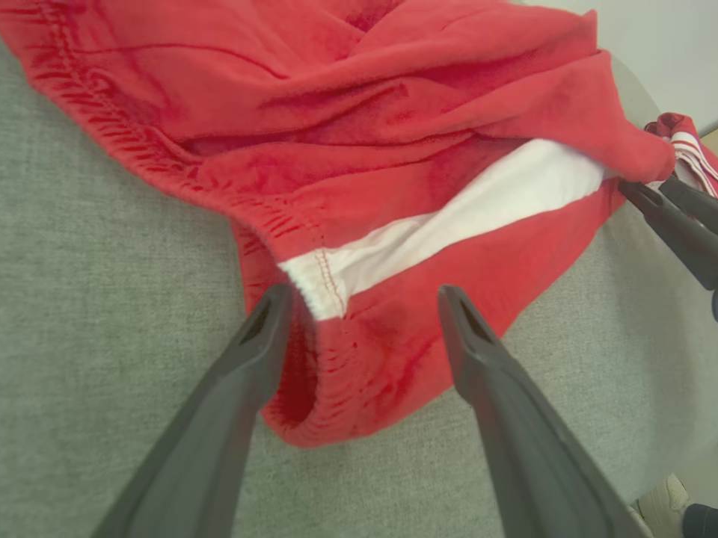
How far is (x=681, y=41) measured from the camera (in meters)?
0.722

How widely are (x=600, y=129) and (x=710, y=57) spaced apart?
0.979 m

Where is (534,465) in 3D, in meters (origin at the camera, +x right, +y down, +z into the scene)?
(0.030, 0.034, 0.060)

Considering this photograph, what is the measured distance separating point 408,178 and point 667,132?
13.27 inches

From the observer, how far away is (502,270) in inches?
6.28

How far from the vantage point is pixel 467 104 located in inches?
5.25

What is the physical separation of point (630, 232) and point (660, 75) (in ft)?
2.597

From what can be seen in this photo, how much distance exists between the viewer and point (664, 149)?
210 mm

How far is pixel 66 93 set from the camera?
0.313 ft

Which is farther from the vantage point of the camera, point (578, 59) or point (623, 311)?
point (623, 311)

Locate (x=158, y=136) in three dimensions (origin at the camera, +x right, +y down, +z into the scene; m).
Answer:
(-0.059, -0.040, 0.107)

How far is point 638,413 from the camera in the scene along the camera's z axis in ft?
0.726

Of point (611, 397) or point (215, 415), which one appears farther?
point (611, 397)

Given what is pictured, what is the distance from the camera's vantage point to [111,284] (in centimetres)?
10.4

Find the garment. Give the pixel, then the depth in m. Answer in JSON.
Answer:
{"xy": [358, 113], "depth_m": 0.126}

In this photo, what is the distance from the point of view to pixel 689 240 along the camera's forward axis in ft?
0.660

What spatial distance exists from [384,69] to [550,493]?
119mm

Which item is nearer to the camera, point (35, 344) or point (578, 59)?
point (35, 344)
